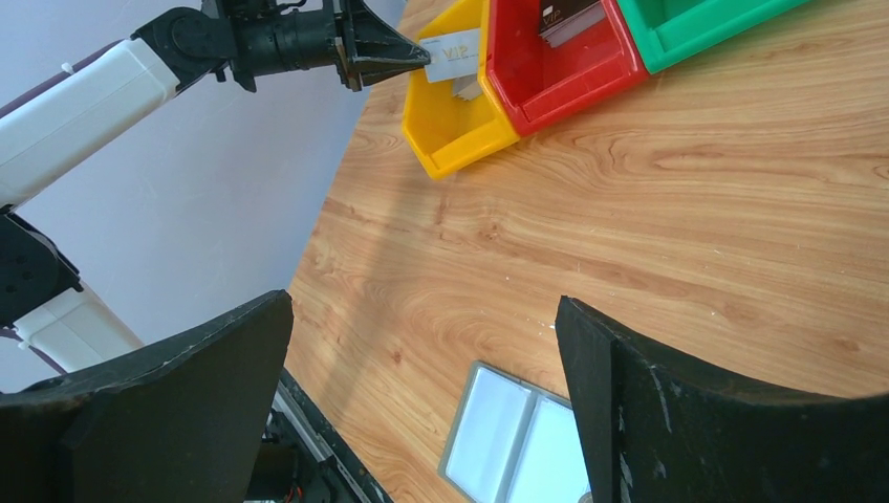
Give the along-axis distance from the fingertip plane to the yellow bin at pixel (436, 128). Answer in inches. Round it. 14 in.
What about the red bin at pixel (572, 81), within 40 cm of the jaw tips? Yes.
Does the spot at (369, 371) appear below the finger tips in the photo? Yes.
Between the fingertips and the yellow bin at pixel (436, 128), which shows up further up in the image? The yellow bin at pixel (436, 128).
